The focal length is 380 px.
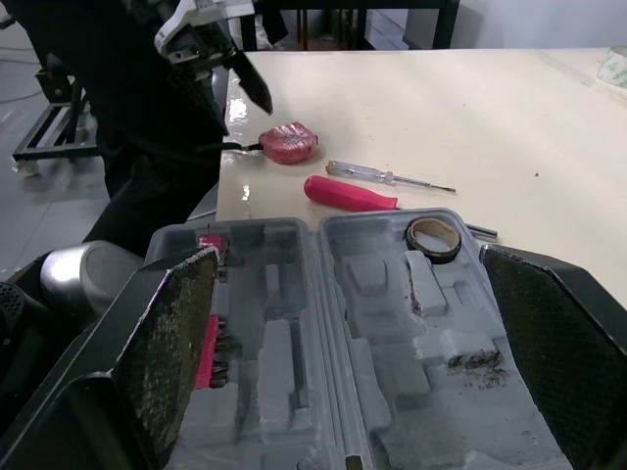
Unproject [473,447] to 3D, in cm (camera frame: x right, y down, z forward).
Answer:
(8.4, 11.1, 19.8)

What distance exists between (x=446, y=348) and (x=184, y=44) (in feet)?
1.09

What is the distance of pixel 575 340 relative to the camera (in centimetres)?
6.5

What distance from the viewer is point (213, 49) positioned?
0.37 meters

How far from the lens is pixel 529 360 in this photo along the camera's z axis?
8.0 cm

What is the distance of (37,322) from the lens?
28.5 cm

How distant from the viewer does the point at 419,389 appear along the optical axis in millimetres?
219

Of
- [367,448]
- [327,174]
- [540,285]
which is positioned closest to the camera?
[540,285]

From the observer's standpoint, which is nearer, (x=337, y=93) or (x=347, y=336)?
(x=347, y=336)

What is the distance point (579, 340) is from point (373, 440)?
0.523 ft

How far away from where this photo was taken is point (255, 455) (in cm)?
19.4

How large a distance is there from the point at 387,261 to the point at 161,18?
30.3 centimetres

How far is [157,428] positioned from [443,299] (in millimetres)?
228

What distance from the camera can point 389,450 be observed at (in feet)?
0.64

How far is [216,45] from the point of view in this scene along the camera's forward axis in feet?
1.20

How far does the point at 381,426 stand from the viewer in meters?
0.20

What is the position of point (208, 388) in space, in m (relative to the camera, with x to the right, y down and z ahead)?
(-0.058, 0.085, 0.212)

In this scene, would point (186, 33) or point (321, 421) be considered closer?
point (321, 421)

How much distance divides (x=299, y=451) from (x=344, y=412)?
0.03 m

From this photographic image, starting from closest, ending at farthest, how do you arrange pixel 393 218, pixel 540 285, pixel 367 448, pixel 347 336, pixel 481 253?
pixel 540 285 < pixel 481 253 < pixel 367 448 < pixel 347 336 < pixel 393 218

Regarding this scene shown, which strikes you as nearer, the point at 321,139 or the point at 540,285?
the point at 540,285

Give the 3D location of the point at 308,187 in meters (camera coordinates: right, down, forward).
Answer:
(-0.005, -0.044, 0.356)

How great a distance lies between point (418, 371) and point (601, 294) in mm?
175
